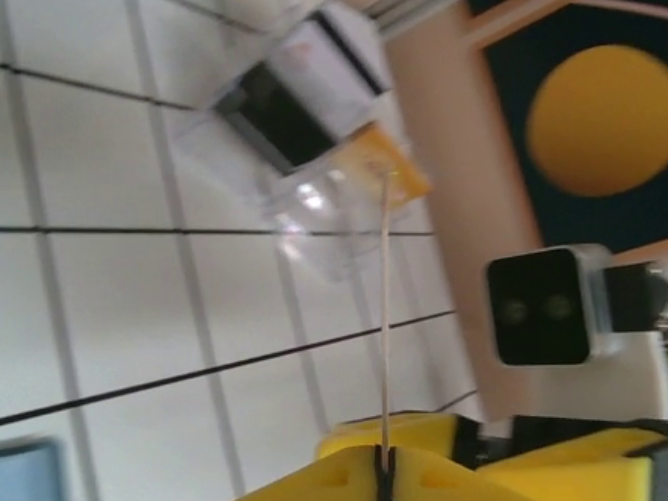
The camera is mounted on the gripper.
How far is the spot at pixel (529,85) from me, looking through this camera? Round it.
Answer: It's 74 cm away.
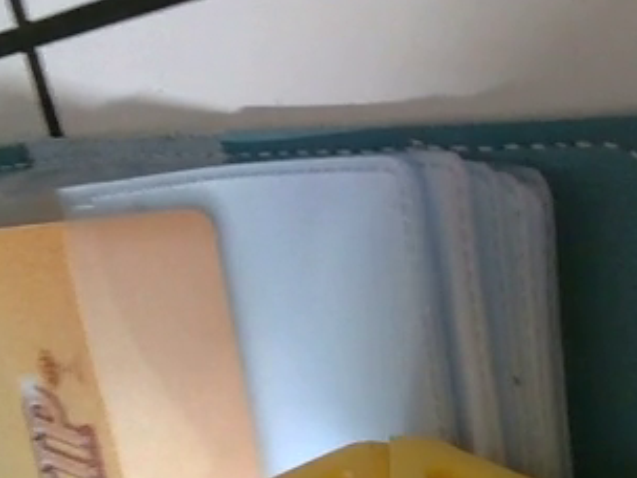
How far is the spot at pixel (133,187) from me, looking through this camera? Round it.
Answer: It's 11 cm away.
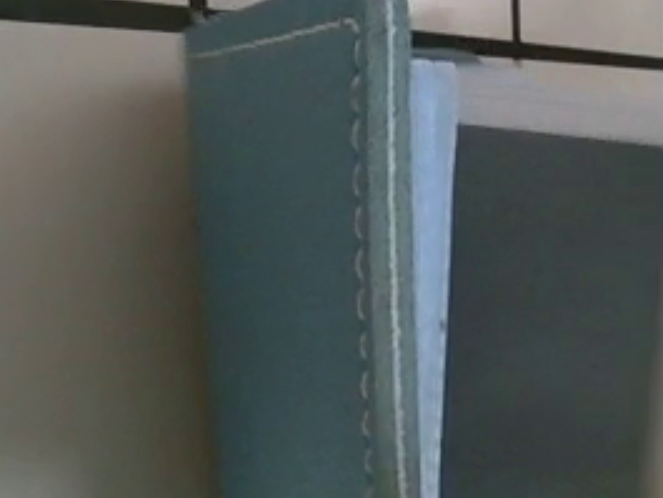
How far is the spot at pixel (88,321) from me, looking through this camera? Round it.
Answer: It's 13 cm away.
